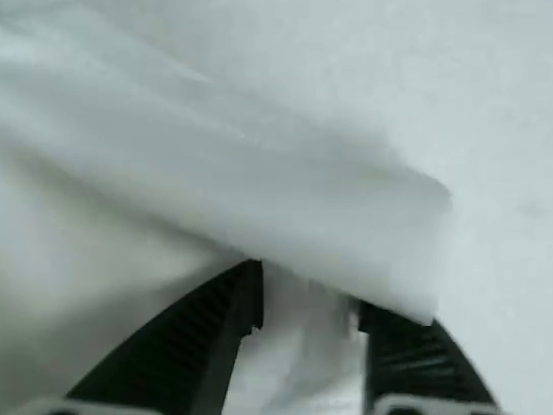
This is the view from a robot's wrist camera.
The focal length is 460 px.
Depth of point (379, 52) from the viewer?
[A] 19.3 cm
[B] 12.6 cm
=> B
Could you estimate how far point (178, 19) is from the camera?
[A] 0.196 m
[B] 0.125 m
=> B
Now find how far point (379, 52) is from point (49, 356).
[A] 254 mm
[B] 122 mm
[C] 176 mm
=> B
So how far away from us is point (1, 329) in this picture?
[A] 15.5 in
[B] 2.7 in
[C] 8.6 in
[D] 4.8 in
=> D
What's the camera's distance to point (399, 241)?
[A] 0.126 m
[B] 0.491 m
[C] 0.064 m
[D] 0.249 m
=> A
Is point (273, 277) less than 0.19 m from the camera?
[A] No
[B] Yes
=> B
